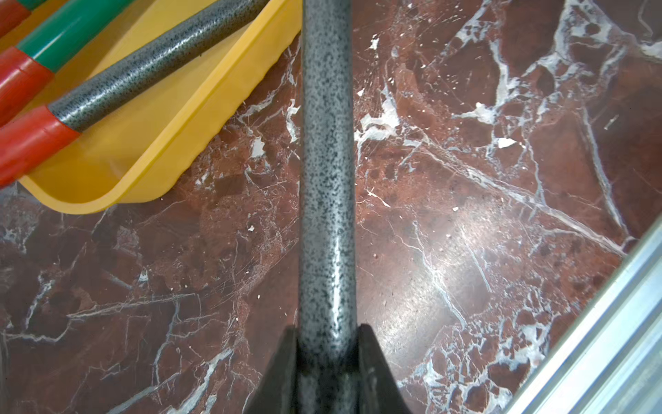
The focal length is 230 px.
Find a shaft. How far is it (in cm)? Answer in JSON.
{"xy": [327, 384], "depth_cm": 7.8}
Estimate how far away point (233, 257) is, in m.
0.239
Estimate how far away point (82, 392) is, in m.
0.241
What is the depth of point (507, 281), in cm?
22.4
